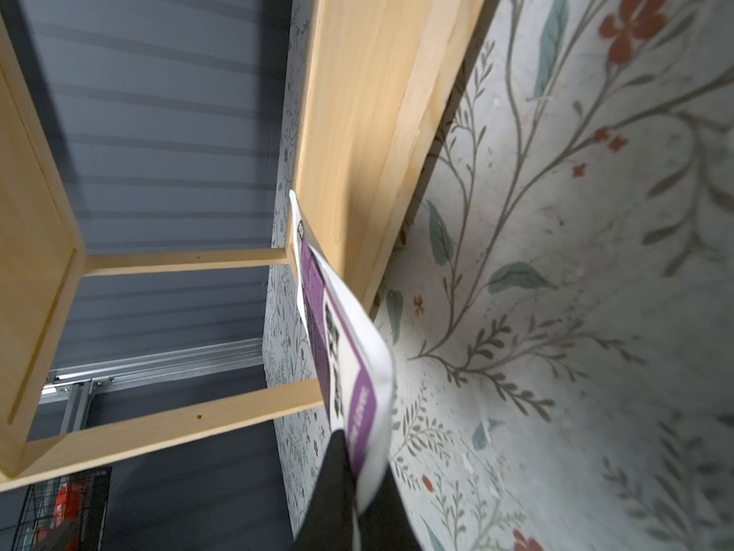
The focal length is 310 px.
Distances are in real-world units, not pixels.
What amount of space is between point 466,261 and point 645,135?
0.245 ft

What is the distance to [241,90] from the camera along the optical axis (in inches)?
17.36

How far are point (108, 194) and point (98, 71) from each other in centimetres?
16.6

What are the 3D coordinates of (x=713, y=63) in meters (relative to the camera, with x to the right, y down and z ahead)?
(0.081, -0.046, 0.074)

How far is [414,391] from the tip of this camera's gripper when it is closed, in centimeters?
9.7

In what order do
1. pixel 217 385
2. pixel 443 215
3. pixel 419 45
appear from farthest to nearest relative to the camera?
1. pixel 217 385
2. pixel 443 215
3. pixel 419 45

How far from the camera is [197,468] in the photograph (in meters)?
0.60

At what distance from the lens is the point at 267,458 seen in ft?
2.12

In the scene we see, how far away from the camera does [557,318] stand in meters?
0.11

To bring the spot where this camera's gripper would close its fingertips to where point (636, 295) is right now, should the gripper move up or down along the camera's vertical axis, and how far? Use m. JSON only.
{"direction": "up", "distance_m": 0.044}

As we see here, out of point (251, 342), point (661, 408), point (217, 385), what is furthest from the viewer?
point (251, 342)

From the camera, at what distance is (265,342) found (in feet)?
2.48

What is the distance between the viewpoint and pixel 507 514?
0.13 m

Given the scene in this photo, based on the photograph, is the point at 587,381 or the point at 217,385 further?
the point at 217,385

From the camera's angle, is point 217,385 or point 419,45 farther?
point 217,385

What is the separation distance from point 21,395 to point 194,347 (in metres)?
0.61

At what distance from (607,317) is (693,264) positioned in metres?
0.02

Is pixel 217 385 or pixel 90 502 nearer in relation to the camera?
pixel 90 502

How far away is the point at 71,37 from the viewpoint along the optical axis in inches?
13.52

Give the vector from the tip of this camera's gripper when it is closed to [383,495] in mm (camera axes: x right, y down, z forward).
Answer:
(6, -5, -28)

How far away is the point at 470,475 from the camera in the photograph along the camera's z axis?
0.485ft

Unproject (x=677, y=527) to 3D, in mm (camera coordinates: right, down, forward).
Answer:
(80, 61, 83)

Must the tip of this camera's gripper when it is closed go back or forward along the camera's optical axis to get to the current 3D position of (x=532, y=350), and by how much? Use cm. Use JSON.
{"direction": "forward", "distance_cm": 2.2}

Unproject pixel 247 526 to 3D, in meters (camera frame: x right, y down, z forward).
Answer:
(-0.217, 0.425, 0.562)

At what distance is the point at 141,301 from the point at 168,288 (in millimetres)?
58

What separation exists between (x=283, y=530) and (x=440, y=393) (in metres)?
0.59

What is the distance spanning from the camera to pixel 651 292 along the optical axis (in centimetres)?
8.6
